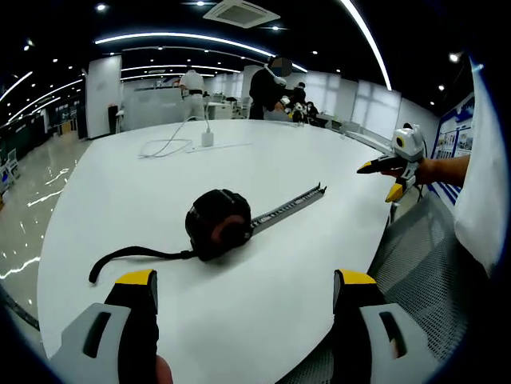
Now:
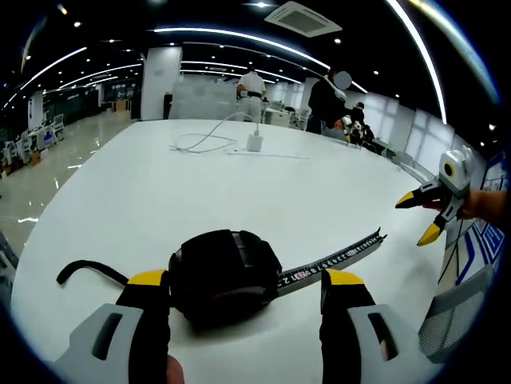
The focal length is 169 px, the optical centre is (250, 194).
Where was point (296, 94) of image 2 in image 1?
[236, 83]
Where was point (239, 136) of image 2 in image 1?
[193, 135]
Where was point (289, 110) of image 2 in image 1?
[230, 100]
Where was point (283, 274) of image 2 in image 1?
[253, 220]
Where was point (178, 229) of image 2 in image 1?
[173, 211]
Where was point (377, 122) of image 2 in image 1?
[320, 98]
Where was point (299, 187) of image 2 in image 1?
[251, 167]
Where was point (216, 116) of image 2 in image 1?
[164, 120]
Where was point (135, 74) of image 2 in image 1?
[77, 91]
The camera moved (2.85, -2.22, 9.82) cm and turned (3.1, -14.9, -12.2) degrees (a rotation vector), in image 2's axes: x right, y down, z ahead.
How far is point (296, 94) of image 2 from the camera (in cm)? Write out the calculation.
Match in image 1: (236, 83)
Lens distortion: too large to triangulate
Depth ≈ 532.2 cm
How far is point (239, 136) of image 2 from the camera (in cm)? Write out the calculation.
Match in image 1: (193, 135)
Lens distortion: too large to triangulate
Depth ≈ 66.2 cm
